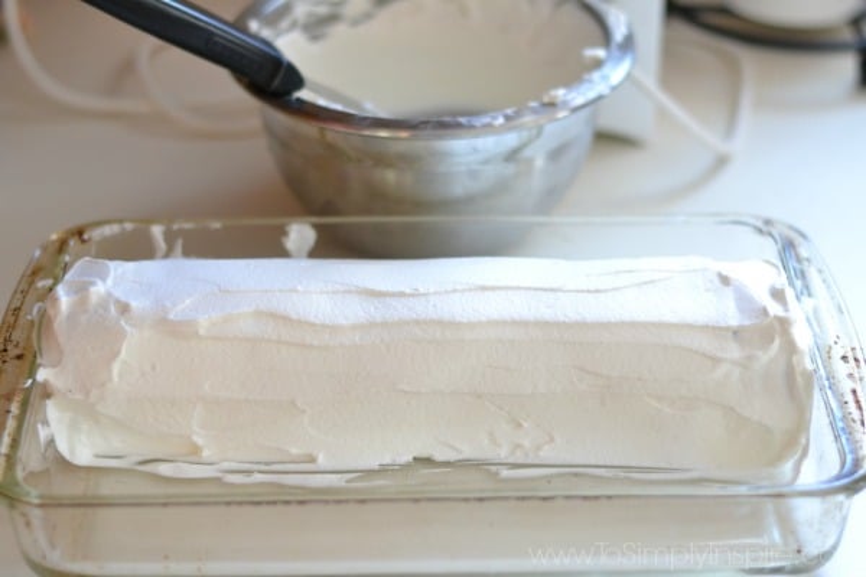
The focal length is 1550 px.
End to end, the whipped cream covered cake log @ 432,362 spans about 31.0 cm.
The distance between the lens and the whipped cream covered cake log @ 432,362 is 63.3 cm.
